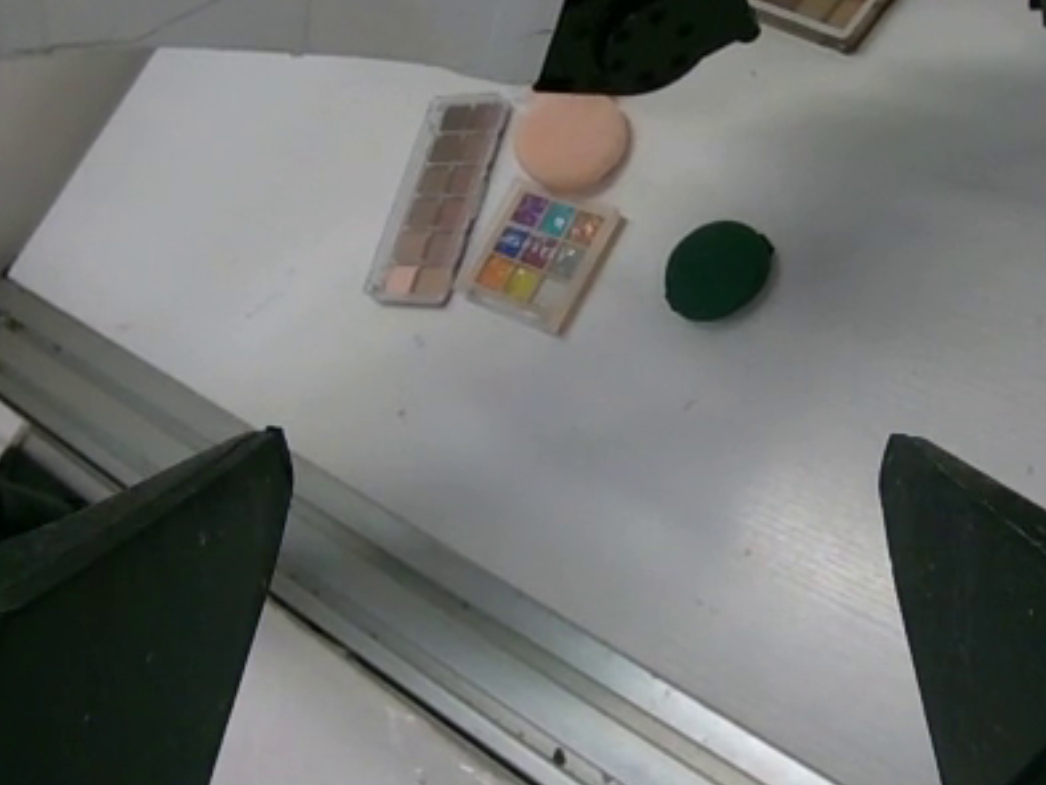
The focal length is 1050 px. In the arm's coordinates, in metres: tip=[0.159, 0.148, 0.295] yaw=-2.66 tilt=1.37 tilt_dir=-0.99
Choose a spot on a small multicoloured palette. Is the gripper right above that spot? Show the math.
Small multicoloured palette: pixel (533, 272)
Where the gripper would land: (956, 703)
Offset right in the picture ≈ -0.180 m
Offset up in the picture ≈ 0.217 m
Picture right, in the arm's axes = (cos(yaw), sin(yaw)) = (cos(-2.66), sin(-2.66)) = (-0.886, -0.463)
Picture up, in the arm's axes = (-sin(yaw), cos(yaw)) = (0.463, -0.886)
Move = offset right × picture right + offset up × picture up = -0.180 × (-0.886, -0.463) + 0.217 × (0.463, -0.886) = (0.260, -0.109) m
New position = tip + move = (0.159, 0.148) + (0.260, -0.109) = (0.419, 0.039) m
Distance to move = √(0.260² + (-0.109)²) = 0.282 m
Lined up (within 0.02 m)? 0.282 ≥ 0.02, so no
